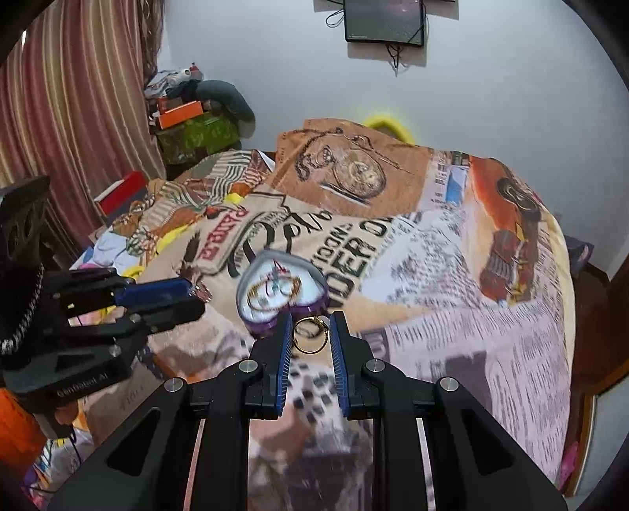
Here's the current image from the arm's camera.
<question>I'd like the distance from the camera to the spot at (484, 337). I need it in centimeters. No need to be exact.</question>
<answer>About 20 centimeters from the camera.</answer>
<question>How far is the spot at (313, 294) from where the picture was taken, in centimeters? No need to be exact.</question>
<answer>I'd estimate 25 centimeters.</answer>
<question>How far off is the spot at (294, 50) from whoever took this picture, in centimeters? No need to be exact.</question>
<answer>Around 102 centimeters.</answer>
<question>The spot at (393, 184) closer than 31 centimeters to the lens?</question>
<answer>No.</answer>
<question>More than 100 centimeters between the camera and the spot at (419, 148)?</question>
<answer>No.</answer>
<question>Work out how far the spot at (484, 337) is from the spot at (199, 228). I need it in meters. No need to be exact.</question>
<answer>~0.43 meters</answer>
